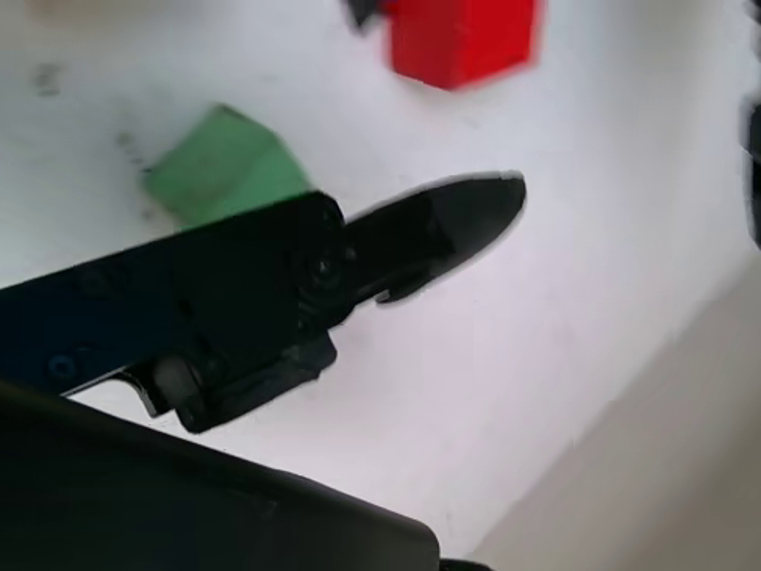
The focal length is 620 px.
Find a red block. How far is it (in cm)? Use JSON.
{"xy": [447, 43], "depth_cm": 23.5}
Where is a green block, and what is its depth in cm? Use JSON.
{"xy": [233, 168], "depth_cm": 21.1}
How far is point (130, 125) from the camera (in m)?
0.221
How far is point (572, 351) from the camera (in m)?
0.588
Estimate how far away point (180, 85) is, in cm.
22.5
